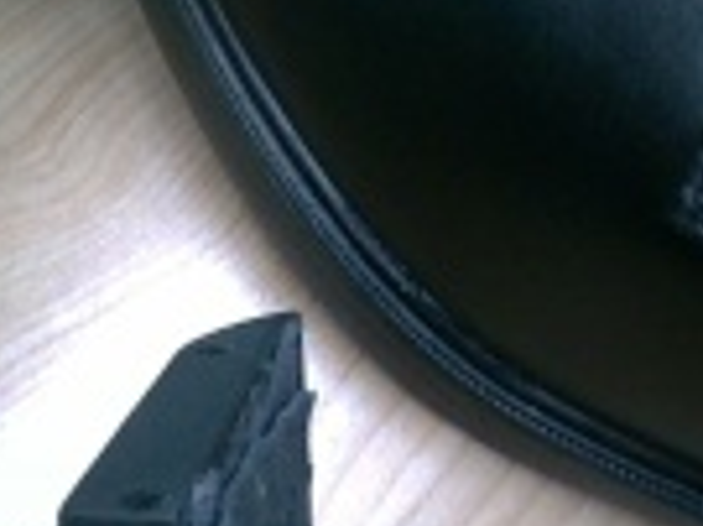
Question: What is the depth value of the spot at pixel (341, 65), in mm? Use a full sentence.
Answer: The spot at pixel (341, 65) has a depth from the camera of 170 mm.

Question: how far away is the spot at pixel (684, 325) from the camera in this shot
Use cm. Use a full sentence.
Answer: In camera coordinates, the spot at pixel (684, 325) has a depth of 14.5 cm.

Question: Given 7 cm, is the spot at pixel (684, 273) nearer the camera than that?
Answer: nope

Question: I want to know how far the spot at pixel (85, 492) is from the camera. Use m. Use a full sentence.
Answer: Relative to the camera, the spot at pixel (85, 492) sits at a depth of 0.078 m.

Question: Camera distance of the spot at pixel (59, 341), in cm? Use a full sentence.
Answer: The camera is separated from the spot at pixel (59, 341) by 17.3 cm.

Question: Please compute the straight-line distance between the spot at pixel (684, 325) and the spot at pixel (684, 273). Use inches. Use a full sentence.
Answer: The real-world distance between the spot at pixel (684, 325) and the spot at pixel (684, 273) is approximately 0.3 in.

